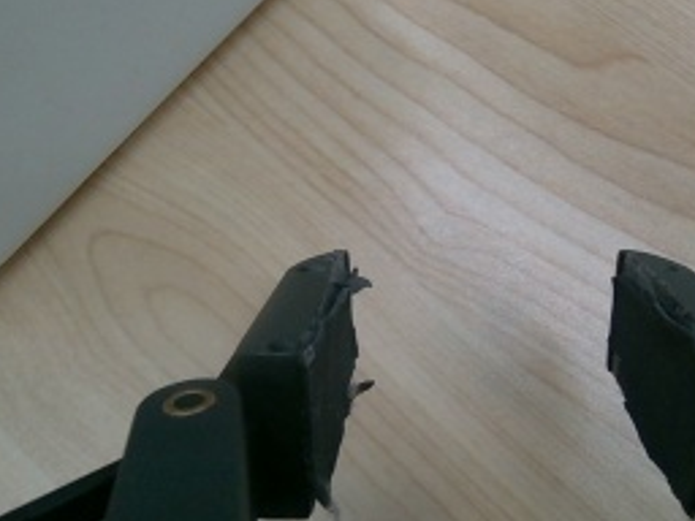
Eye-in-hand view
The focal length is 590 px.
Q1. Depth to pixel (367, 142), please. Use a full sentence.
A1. The z-distance from the camera to pixel (367, 142) is 15.3 cm.

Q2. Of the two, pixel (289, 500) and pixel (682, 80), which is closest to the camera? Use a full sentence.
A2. Pixel (289, 500) and pixel (682, 80) differ in depth, and the closer of them is pixel (289, 500).

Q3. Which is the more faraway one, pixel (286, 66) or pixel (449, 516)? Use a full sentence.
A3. Between pixel (286, 66) and pixel (449, 516), the greater distance from the camera belongs to pixel (286, 66).

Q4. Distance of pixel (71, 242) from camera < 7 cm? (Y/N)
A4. N

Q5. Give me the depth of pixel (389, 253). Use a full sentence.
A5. The distance between the camera and pixel (389, 253) comes out to 14.4 cm.

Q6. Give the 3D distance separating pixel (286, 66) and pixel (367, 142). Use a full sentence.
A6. The real-world distance between pixel (286, 66) and pixel (367, 142) is approximately 3.2 cm.

